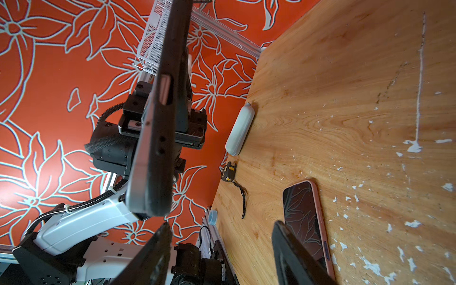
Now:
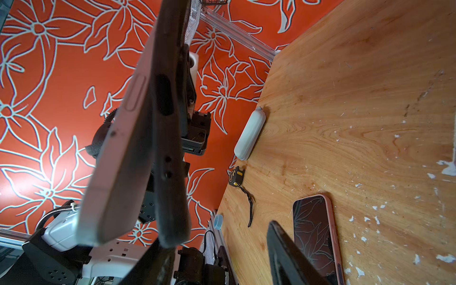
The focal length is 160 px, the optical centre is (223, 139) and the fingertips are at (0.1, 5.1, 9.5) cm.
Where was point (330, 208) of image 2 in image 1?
[315, 192]
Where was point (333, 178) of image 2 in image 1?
[318, 164]
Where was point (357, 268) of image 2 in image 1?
[340, 243]
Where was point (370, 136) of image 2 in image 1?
[349, 123]
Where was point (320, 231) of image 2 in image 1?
[310, 219]
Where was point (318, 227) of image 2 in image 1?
[308, 215]
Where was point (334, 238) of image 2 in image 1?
[320, 218]
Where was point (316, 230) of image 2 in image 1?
[306, 218]
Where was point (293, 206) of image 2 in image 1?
[283, 194]
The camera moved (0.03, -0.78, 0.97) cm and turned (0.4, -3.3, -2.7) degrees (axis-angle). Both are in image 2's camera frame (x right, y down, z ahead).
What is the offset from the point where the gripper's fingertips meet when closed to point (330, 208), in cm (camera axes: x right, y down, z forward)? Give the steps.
Same point in image 1: (315, 192)
Lens distortion: small
Corrected for the turn = (315, 192) rotated by (-0.4, 3.3, 2.7) degrees = (325, 200)
Disparity in y = 200 - 208 = -8 px, too small to triangulate
Depth ~ 24.5 cm
Right of the camera ~ 16.4 cm
Down from the camera ~ 10.0 cm
From the fingertips = (right, down, depth) - fingertips = (16.4, 10.0, 24.5) - (0.1, 5.1, 9.5) = (16.3, 4.9, 15.0) cm
Between the fingers? no
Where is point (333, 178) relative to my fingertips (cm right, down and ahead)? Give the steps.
Same point in image 1: (318, 164)
Lens distortion: small
Corrected for the turn = (318, 164) rotated by (-0.4, 3.3, 2.7) degrees = (330, 171)
Disparity in y = 171 - 178 = -7 px, too small to triangulate
Depth ~ 26.3 cm
Right of the camera ~ 18.3 cm
Down from the camera ~ 6.0 cm
From the fingertips = (right, down, depth) - fingertips = (18.3, 6.0, 26.3) - (0.1, 5.1, 9.5) = (18.2, 0.9, 16.8) cm
Between the fingers? no
